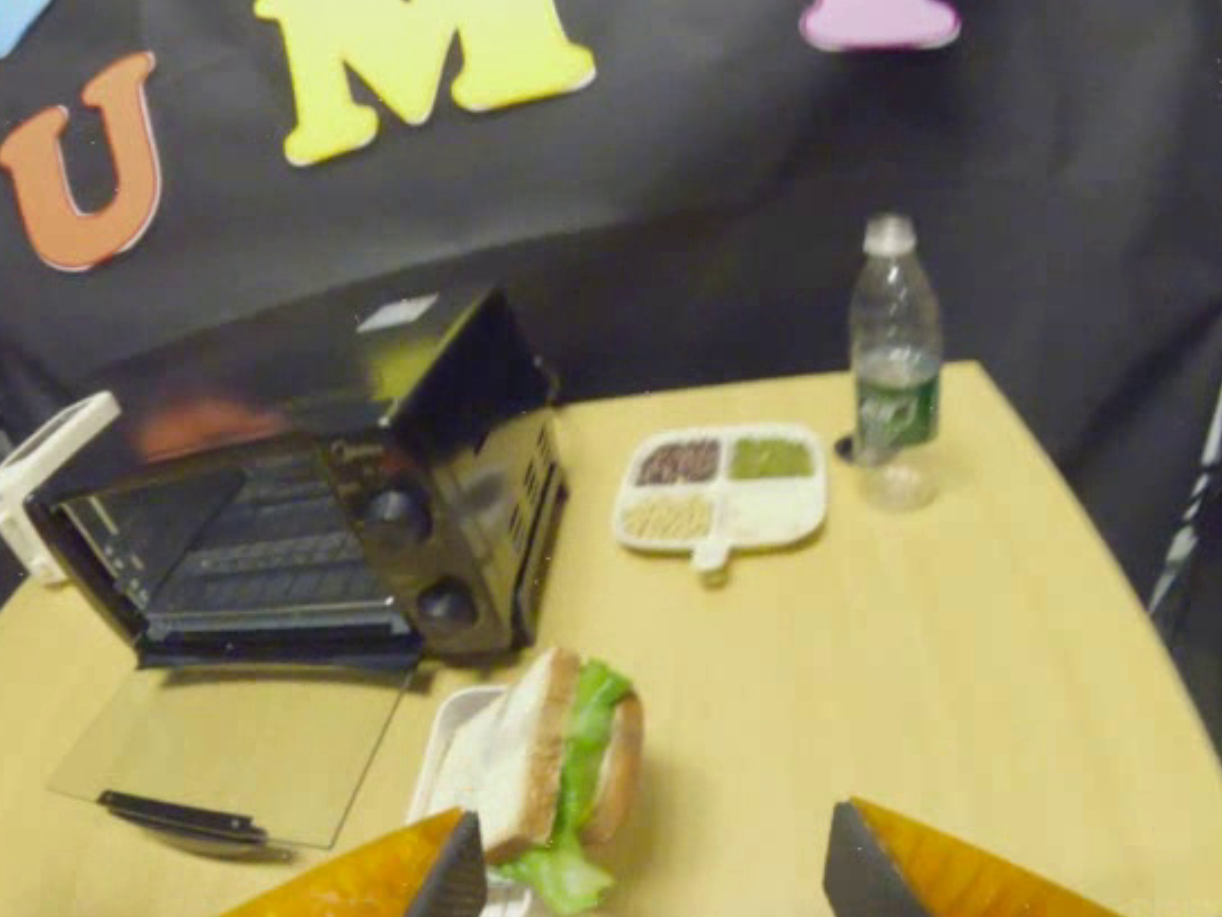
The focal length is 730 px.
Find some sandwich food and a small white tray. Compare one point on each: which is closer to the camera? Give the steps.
Sandwich food: pixel (551, 749), depth: about 25.4 cm
Small white tray: pixel (760, 506), depth: about 51.5 cm
Depths: 25.4 < 51.5
Closer to the camera: sandwich food
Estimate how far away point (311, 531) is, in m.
0.548
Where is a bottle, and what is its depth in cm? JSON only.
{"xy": [890, 315], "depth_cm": 40.9}
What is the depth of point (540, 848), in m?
0.231
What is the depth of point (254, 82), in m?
0.590
